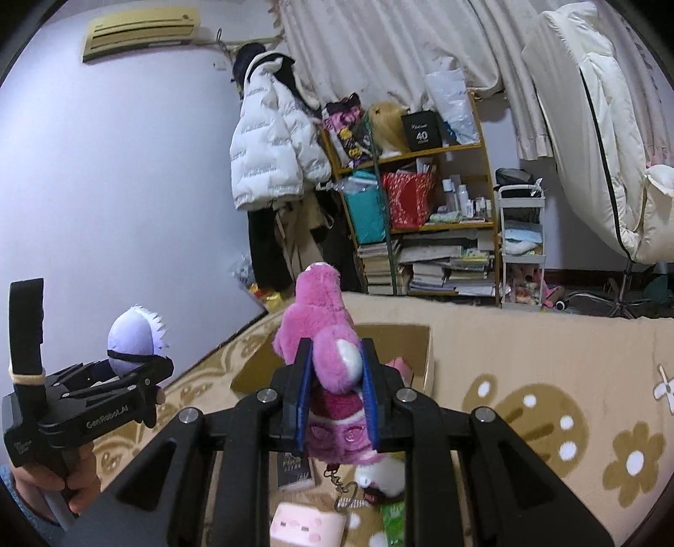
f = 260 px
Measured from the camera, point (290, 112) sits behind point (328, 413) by 36 in.
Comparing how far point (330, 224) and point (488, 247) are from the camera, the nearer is point (488, 247).
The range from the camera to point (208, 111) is 46 in.
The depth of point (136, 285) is 39 in.
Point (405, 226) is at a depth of 44 in.
